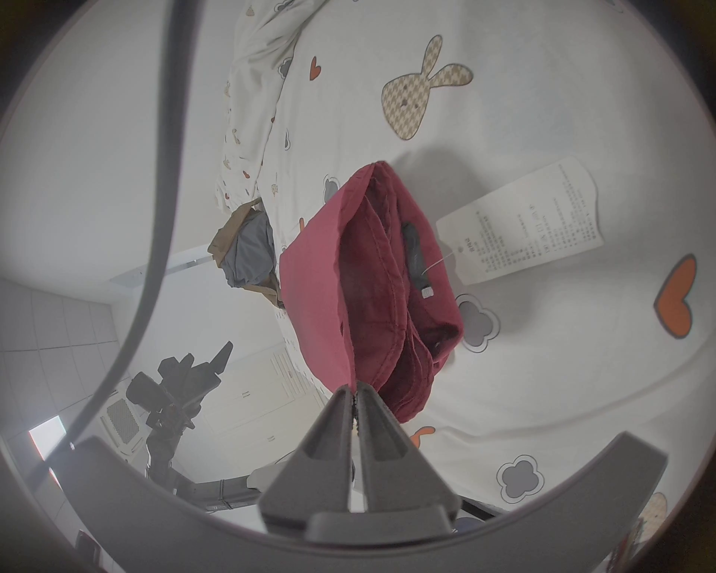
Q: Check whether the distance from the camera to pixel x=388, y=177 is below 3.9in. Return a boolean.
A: False
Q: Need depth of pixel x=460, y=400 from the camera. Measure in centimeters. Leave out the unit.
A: 16.3
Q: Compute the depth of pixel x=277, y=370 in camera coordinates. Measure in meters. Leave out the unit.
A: 2.637
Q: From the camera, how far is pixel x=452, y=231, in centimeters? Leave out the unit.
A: 12.7
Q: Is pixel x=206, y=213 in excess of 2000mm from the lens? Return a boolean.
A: False
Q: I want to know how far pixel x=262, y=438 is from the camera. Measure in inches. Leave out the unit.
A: 86.5
